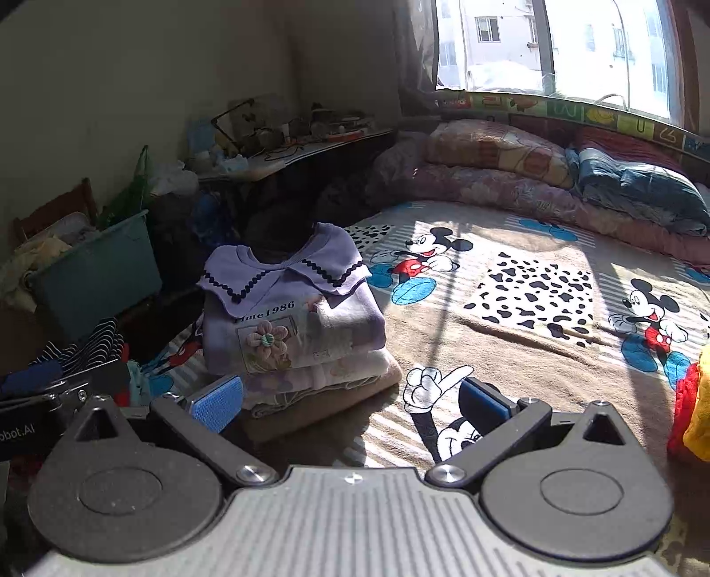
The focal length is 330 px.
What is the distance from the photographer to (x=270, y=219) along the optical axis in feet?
4.692

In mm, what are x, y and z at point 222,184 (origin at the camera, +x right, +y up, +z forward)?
(-515, 464, 1213)

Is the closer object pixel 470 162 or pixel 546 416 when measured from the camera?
pixel 546 416

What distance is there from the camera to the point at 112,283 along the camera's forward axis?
894 millimetres

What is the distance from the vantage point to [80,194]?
40.21 inches

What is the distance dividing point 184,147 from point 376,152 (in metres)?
0.959

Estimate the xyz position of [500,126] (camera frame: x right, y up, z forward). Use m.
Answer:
(0.627, 0.722, 1.145)

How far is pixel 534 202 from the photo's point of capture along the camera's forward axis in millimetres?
957

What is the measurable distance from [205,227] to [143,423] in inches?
48.39

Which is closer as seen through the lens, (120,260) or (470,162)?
(120,260)

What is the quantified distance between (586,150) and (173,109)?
1.797m

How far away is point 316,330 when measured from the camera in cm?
40.1

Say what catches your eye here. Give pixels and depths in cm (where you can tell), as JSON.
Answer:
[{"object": "cartoon-mouse blanket", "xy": [510, 311], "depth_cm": 60.6}, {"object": "black-and-white striped garment", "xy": [89, 346]}]

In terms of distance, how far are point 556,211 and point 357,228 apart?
2.230 ft

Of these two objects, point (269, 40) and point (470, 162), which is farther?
point (269, 40)

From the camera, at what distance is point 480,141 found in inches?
42.65

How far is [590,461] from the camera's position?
5.0cm

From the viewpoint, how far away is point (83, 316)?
32.61 inches
